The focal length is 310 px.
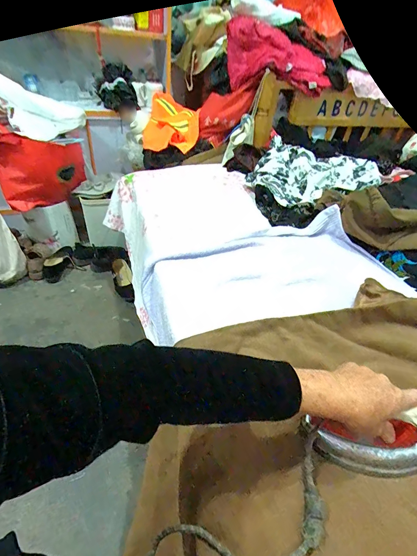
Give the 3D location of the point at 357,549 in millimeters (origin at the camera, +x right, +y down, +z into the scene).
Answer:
(166, 302, 347)

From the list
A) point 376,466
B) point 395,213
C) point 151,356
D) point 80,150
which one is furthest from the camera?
point 80,150

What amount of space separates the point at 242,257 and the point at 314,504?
492 millimetres

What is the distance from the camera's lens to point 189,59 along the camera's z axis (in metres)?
1.466

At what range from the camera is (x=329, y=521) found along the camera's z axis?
364mm

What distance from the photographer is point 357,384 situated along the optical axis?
37.0 cm

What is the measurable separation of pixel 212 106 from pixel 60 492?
1324 millimetres

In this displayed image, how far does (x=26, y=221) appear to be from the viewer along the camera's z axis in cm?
154.0

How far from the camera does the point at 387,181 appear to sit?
41.18 inches

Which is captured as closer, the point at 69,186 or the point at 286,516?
the point at 286,516

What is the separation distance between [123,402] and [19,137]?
124.3cm

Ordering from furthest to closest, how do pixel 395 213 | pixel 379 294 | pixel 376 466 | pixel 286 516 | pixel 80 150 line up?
pixel 80 150 → pixel 395 213 → pixel 379 294 → pixel 376 466 → pixel 286 516

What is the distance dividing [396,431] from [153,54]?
1.877 meters

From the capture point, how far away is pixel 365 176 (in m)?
0.995

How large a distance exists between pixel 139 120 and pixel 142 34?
0.432 meters

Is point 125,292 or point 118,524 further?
point 125,292

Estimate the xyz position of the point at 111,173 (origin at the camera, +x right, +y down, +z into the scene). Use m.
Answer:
(-0.445, -0.476, 1.424)

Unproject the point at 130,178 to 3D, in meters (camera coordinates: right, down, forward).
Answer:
(-0.281, -0.361, 1.127)

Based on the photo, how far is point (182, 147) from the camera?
120.3cm

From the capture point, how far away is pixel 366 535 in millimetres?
359

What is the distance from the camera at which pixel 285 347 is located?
0.551 meters

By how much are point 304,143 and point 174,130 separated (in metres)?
0.559

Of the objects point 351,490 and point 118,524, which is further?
point 118,524
